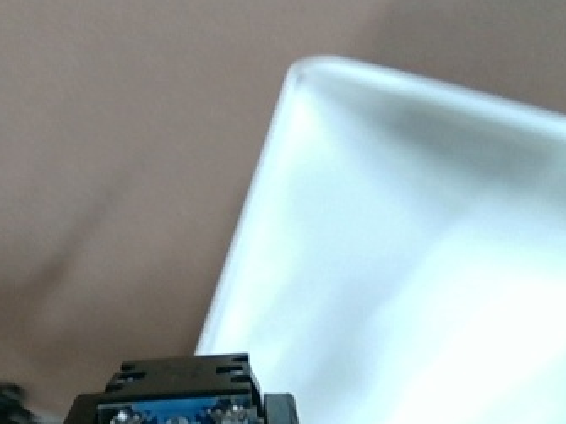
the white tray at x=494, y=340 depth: 24 cm
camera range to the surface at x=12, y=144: 29 cm
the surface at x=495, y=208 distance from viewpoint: 23 cm
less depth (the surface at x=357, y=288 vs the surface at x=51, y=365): the surface at x=357, y=288
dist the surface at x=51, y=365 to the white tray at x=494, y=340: 20 cm
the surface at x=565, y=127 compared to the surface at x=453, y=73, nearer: the surface at x=565, y=127
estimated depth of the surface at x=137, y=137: 29 cm
